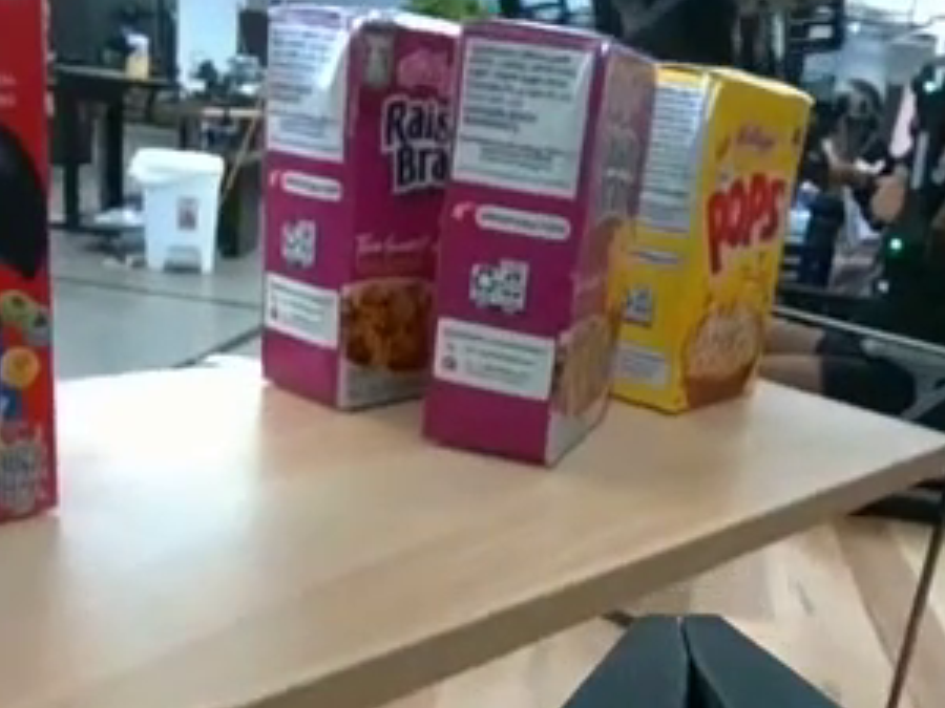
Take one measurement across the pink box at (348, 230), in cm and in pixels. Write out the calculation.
True span ≈ 11.9 cm
Edge pixels: (337, 407), (363, 14)
Span in the image = √((363 - 337)² + (407 - 14)²) = 394 px
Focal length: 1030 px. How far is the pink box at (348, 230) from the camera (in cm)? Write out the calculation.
Distance from the camera = focal length · true span / span in the image = 1030 · 11.9 / 394 = 31.1 cm
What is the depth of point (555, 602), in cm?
23.5
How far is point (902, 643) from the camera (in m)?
0.561
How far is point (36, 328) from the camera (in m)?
0.221
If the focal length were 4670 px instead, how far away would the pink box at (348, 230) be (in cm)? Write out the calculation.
Distance from the camera = focal length · true span / span in the image = 4670 · 11.9 / 394 = 141.0 cm
